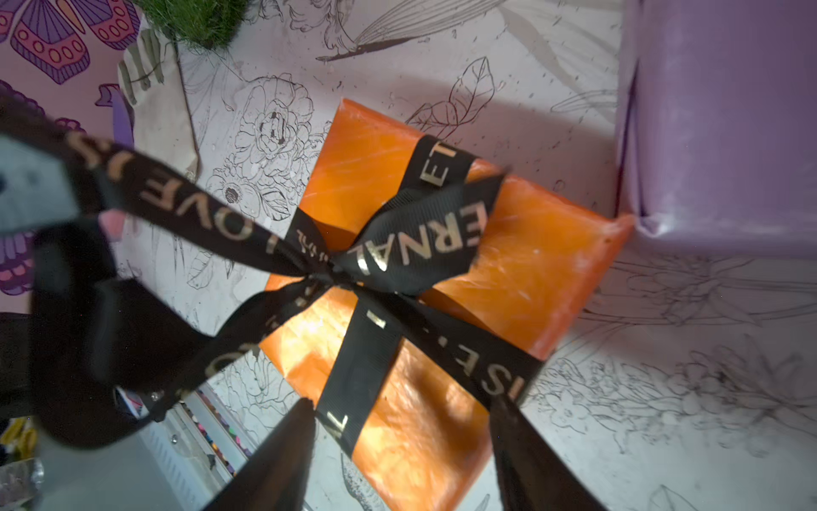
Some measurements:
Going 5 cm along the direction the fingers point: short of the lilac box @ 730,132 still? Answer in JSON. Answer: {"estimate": false}
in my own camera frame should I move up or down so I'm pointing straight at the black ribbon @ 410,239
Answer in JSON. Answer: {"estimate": "up"}
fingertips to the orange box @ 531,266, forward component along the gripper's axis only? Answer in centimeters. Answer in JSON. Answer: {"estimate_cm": 2.2}
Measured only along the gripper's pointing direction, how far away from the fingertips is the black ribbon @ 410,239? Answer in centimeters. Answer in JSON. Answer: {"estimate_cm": 1.7}
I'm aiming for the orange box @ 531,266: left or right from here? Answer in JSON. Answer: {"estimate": "right"}
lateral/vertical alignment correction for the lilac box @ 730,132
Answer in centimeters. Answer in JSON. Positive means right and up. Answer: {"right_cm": 8.9, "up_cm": 8.0}
